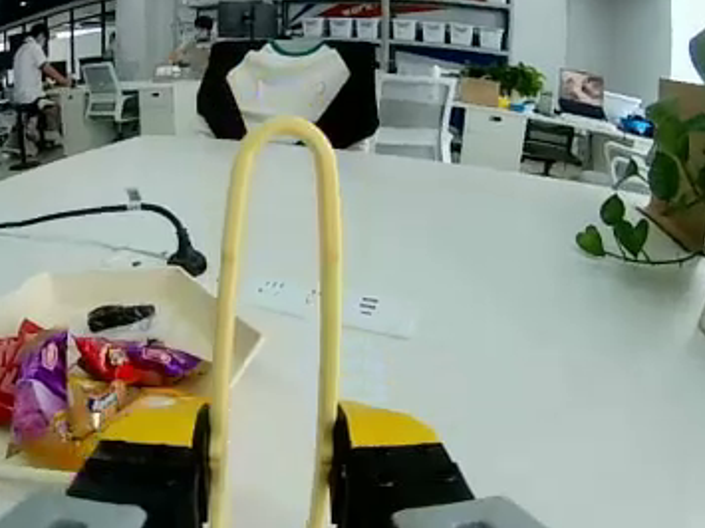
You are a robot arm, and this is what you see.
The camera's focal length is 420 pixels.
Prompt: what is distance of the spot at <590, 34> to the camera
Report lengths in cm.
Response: 356.8 centimeters, roughly.

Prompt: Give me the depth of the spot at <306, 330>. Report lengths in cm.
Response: 30.4 centimeters from the camera.

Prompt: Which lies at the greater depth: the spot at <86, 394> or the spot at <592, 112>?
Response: It's the spot at <592, 112>.

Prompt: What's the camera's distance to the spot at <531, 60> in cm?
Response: Estimated at 384.0 centimeters.

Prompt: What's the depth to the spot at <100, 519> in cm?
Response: It's roughly 4.8 centimeters from the lens.

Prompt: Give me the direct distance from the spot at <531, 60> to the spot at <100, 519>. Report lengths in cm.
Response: approx 481.5 centimeters

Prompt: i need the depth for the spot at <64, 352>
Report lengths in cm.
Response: I'd estimate 18.0 centimeters.

